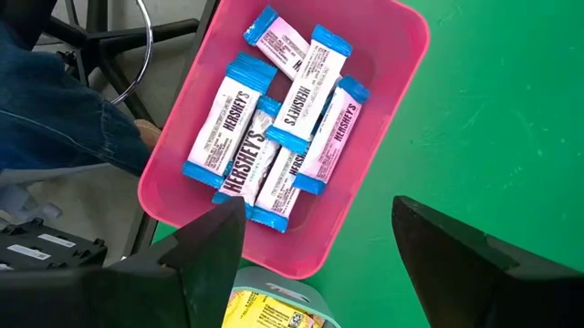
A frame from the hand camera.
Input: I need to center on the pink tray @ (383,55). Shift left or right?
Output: Right, as far as I can tell.
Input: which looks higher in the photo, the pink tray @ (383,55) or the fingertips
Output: The pink tray @ (383,55) is higher in the photo.
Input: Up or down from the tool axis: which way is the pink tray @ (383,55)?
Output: The gripper should go up.
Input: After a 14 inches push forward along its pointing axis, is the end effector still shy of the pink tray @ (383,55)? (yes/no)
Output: No
